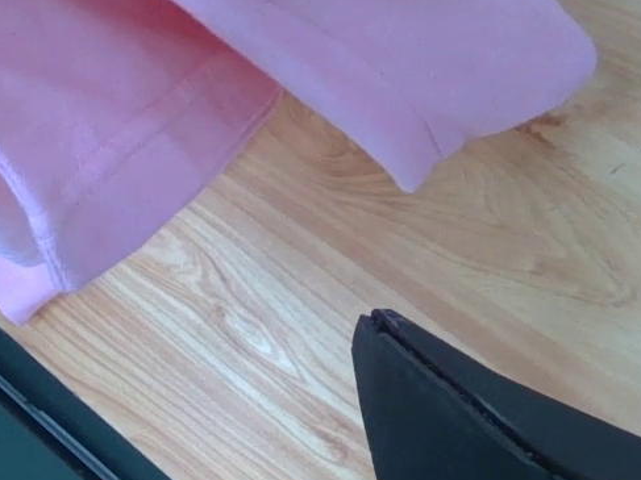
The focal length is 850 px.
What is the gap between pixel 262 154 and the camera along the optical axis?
0.362m

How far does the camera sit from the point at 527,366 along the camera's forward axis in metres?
0.327

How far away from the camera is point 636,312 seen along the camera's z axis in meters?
0.317

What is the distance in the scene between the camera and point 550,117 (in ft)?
1.075

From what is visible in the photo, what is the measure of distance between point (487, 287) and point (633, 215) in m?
0.055

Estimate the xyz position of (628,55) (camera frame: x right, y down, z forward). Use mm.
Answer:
(105, -65, 322)

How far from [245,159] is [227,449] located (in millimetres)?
123

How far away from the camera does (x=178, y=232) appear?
372 mm

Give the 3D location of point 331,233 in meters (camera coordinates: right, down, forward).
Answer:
(0.003, -0.003, 0.351)

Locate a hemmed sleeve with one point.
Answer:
[82,117]

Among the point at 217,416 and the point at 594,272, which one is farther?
the point at 217,416

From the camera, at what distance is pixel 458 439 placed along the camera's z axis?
102 millimetres

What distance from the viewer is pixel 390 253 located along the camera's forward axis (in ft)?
1.127

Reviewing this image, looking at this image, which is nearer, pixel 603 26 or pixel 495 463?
pixel 495 463

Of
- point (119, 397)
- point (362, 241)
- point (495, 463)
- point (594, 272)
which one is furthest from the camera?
point (119, 397)

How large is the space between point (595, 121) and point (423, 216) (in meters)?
0.068

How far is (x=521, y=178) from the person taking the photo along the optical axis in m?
0.330

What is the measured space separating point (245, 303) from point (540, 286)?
0.115 m
